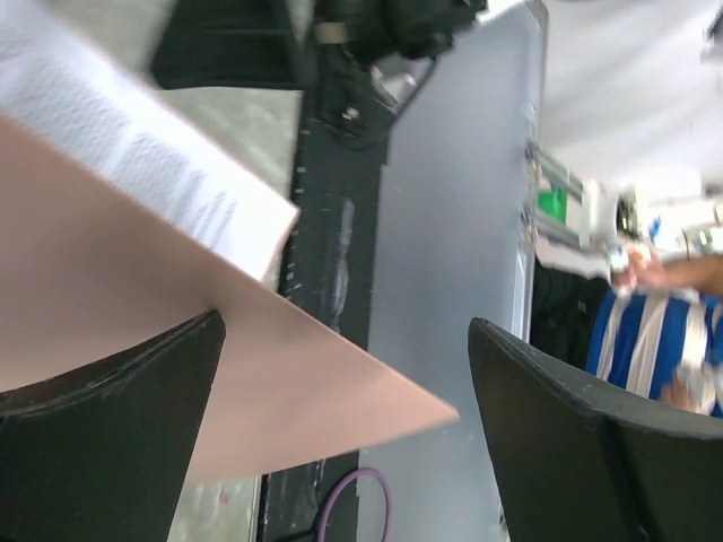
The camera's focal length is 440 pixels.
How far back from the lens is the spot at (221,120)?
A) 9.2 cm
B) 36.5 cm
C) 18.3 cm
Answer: B
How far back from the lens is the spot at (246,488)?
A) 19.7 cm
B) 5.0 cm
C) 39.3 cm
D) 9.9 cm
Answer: C
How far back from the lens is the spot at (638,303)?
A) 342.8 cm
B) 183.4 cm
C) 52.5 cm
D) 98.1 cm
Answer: D
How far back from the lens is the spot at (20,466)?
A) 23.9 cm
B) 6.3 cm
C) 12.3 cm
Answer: B
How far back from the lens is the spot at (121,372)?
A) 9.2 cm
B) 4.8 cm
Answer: A
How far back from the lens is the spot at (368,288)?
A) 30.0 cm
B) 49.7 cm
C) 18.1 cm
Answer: B
